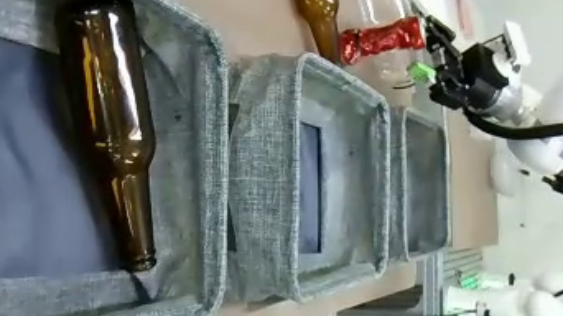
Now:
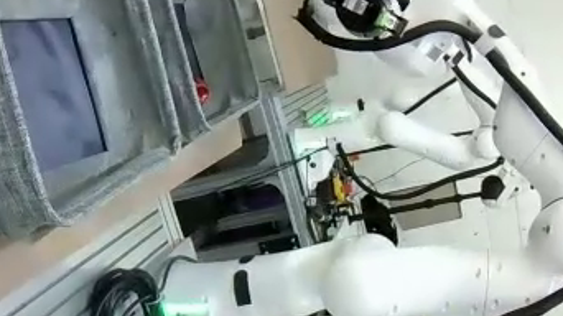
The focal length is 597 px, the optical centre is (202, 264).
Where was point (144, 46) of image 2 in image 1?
[376, 171]
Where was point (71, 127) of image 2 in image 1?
[300, 223]
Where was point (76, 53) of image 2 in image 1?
[317, 160]
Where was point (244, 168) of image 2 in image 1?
[390, 311]
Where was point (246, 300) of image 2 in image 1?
out of view
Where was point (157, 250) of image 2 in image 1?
out of view
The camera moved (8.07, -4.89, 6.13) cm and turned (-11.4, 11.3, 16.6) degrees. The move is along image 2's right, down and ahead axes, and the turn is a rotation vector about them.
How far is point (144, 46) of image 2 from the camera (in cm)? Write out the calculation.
Match in image 1: (376, 171)
Lens distortion: too large to triangulate
Depth ≈ 63.7 cm
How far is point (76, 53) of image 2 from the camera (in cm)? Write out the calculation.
Match in image 1: (317, 160)
Lens distortion: too large to triangulate
Depth ≈ 62.8 cm
